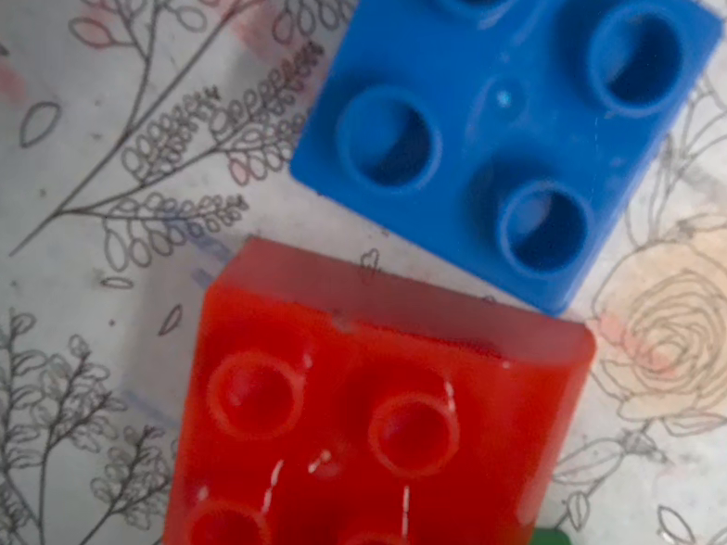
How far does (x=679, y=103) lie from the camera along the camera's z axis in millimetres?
57

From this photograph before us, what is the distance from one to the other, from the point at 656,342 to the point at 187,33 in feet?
0.235

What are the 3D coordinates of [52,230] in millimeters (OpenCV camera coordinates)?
(-39, -5, 84)

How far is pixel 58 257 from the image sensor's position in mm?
85

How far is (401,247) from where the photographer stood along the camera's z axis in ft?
0.271

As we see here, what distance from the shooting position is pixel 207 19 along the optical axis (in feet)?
0.250

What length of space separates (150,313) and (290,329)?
3.0 cm

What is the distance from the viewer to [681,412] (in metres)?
0.087

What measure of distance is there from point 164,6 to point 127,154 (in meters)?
0.017

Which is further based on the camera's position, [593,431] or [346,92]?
[593,431]

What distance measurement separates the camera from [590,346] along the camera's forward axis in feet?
0.246

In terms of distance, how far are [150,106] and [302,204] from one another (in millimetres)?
21

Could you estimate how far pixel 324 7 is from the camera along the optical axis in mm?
75

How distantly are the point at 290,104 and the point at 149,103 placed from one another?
0.056 feet

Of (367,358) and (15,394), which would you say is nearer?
(367,358)

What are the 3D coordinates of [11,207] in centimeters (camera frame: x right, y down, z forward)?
(-4.3, -0.8, 8.4)

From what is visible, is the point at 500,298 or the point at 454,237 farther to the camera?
the point at 500,298

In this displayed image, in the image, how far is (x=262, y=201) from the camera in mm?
82

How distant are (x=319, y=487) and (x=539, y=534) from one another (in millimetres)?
41

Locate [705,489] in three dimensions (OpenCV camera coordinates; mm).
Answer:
(52, 31, 90)

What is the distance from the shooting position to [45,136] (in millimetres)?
81
